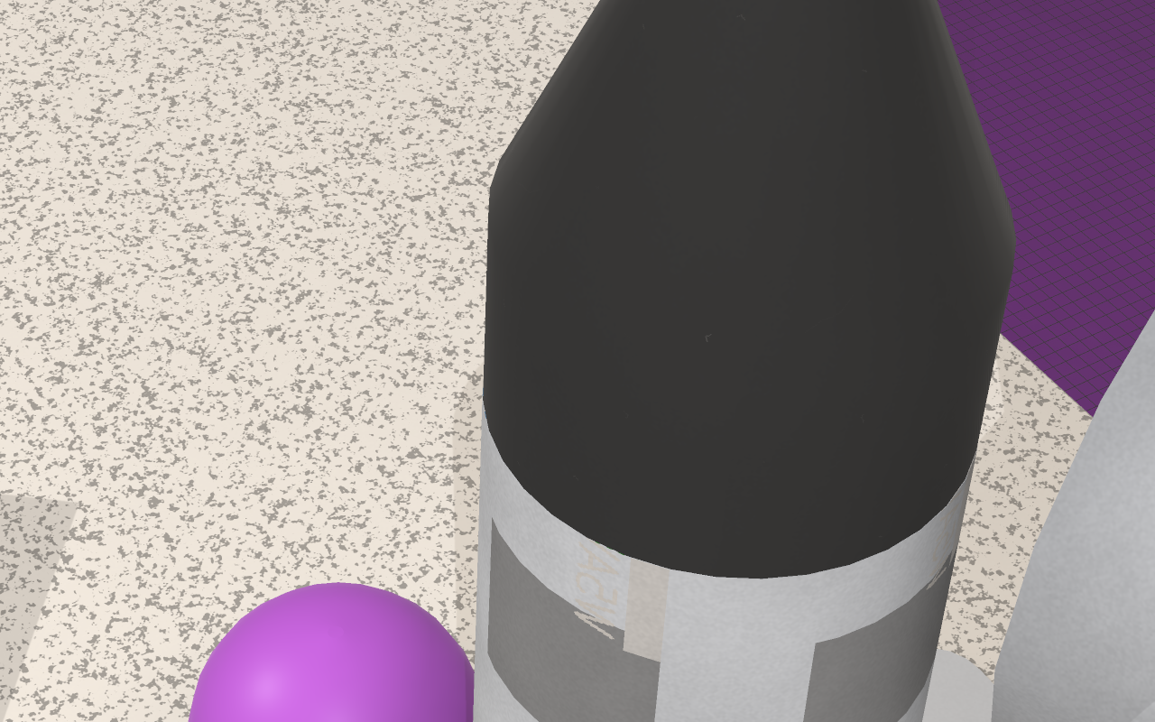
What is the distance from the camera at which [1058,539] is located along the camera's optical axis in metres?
0.390

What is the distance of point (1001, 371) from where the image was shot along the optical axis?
0.645 meters

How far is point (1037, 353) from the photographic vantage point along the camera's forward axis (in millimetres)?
1924

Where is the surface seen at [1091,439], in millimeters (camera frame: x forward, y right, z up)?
(389, 74, -11)

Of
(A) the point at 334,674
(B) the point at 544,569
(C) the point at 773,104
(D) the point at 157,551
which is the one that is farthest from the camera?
(D) the point at 157,551

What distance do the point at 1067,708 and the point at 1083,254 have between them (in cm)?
164.1

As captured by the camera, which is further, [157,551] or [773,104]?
[157,551]

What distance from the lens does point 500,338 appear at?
1.275ft

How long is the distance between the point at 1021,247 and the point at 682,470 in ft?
5.477

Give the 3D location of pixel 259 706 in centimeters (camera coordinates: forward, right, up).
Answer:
(49.4, -5.8, -6.3)

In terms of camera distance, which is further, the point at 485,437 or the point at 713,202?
the point at 485,437

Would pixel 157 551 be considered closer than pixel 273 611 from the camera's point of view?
No

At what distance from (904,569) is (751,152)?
79 millimetres

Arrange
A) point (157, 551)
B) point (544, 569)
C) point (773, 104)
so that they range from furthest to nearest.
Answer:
point (157, 551), point (544, 569), point (773, 104)

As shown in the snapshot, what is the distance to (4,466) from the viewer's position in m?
0.607

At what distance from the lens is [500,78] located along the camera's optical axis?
2.365ft

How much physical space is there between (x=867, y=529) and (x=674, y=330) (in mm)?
47

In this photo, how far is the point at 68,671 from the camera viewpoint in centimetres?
56.4

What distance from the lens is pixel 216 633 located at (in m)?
0.573

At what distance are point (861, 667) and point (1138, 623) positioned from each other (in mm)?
44

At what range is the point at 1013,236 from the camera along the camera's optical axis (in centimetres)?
38.7

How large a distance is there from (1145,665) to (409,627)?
0.162 metres

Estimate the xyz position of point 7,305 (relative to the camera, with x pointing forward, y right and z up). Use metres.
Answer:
(0.646, -0.136, 0.013)
